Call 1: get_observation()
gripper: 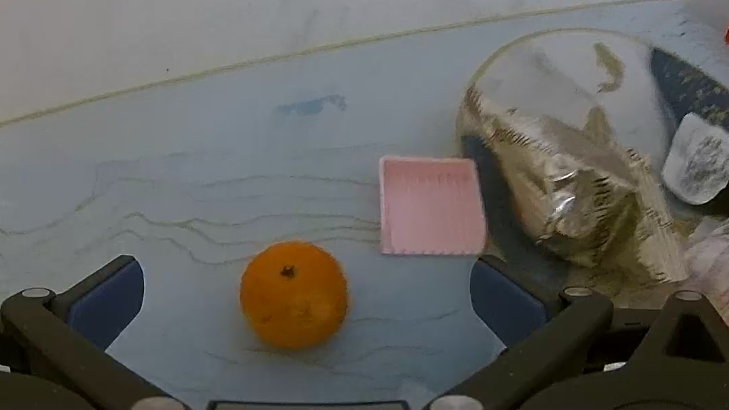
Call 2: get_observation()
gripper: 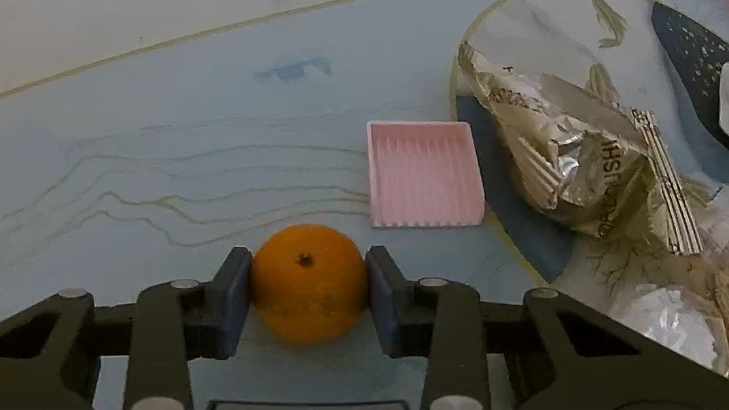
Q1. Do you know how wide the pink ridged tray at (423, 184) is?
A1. 0.04 m

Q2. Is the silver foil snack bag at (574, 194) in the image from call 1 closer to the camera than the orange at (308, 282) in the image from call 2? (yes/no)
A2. no

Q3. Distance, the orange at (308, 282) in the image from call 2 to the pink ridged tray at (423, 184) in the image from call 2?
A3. 0.08 m

